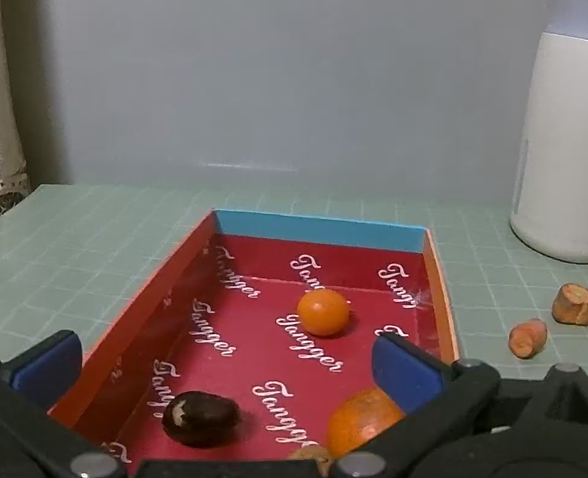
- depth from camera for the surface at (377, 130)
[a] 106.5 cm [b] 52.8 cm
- [b]
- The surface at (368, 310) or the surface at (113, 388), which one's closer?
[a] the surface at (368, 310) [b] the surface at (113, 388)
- [b]
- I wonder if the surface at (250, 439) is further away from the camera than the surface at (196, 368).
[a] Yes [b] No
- [b]
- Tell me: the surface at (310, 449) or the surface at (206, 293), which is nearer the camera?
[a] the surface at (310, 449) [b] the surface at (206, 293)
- [a]
